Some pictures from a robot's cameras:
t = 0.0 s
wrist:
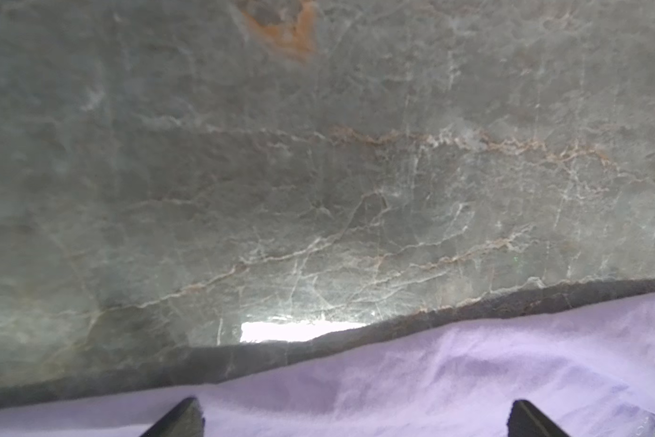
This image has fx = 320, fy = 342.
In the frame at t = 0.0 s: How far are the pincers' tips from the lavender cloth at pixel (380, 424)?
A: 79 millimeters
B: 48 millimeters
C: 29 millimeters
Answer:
B: 48 millimeters
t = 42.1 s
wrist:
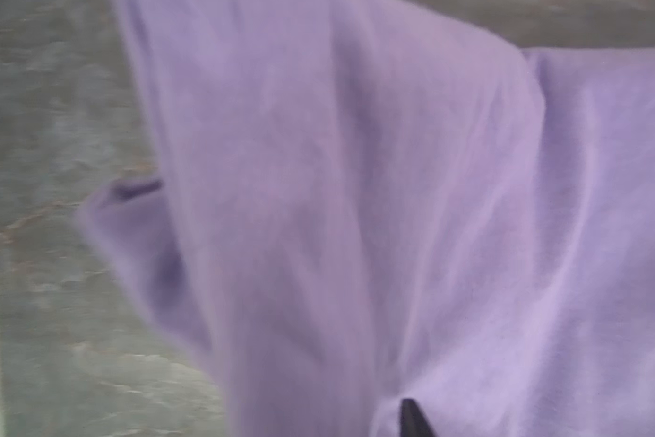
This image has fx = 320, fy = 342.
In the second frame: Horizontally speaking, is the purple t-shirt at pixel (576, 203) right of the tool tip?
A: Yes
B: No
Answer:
A: Yes
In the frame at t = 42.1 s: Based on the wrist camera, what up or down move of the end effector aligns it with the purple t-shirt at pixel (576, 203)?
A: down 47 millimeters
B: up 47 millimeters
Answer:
B: up 47 millimeters
